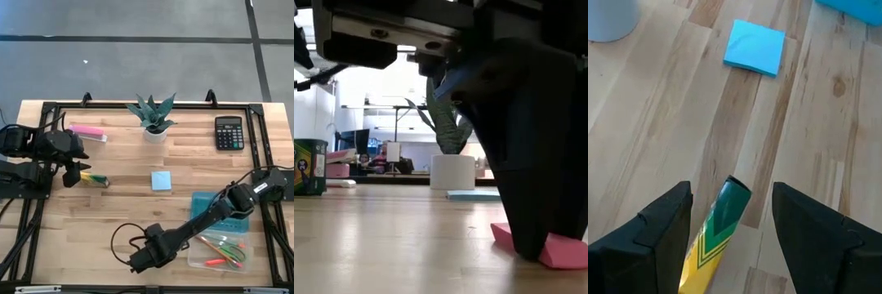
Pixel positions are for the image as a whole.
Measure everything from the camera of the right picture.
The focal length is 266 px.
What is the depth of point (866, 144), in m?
0.355
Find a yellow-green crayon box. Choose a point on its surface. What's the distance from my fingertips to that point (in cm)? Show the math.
Where the fingertips would meet: at (736, 196), depth ≈ 11.0 cm
Yellow-green crayon box: at (714, 233), depth ≈ 23.1 cm
Forward = object depth - fingertip depth = 23.1 - 11.0 = 12.1 cm
Right of the fingertips ≈ -0.8 cm
Down from the fingertips ≈ 5.4 cm
Distance = sqrt(forward^2 + right^2 + down^2) = sqrt(12.1^2 + (-0.8)^2 + 5.4^2) = 13.3 cm
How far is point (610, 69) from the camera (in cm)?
34.7
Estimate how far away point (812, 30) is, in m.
0.407
